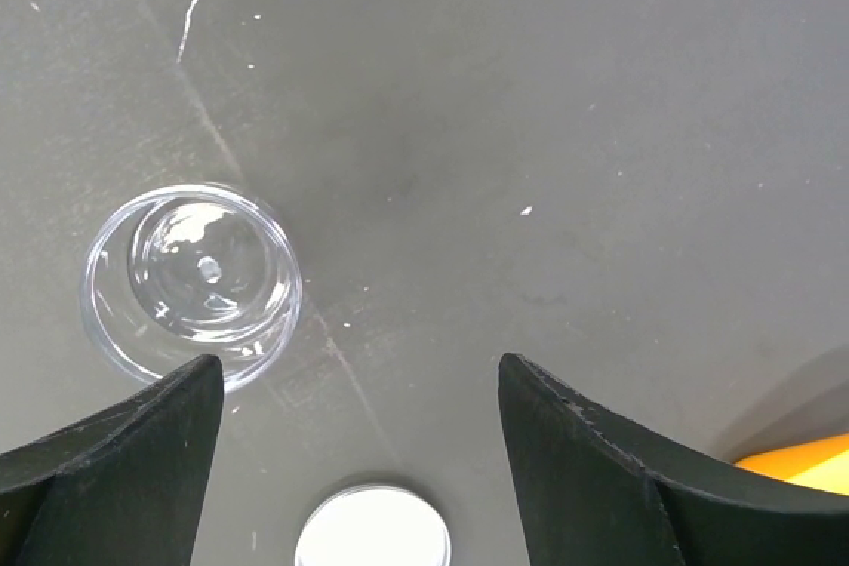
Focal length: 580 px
The camera sees the white jar lid seen at [372, 550] at a depth of 32.5cm.
